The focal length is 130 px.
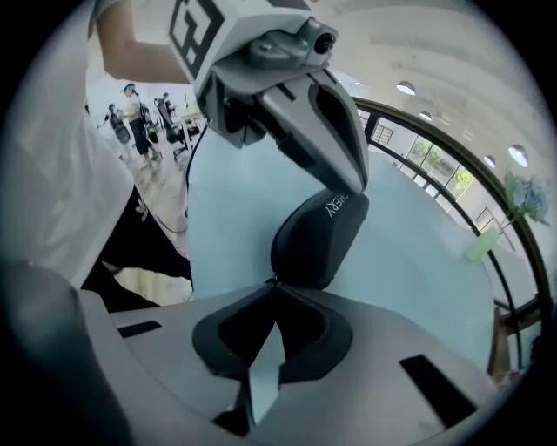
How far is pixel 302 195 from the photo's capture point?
0.731 feet

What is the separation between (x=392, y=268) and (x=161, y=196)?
6.440 ft

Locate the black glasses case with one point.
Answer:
(318, 234)

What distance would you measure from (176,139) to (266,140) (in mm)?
2373

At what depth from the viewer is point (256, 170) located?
0.265 meters

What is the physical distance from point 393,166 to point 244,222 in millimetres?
691

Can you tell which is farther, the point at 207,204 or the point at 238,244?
the point at 207,204

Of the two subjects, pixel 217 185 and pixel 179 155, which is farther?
pixel 179 155

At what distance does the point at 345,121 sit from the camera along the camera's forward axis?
0.083 metres

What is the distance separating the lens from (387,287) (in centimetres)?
13.0

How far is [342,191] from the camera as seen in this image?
10.0 cm

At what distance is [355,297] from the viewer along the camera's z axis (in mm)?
122

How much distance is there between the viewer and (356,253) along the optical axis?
160 millimetres

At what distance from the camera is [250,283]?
0.397 ft

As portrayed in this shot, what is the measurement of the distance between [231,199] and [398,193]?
424mm

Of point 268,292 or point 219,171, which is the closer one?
point 268,292

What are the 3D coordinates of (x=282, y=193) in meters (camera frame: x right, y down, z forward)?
(0.006, -0.044, 0.220)

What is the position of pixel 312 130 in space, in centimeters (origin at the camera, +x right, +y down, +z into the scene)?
(2.0, -5.3, 6.7)
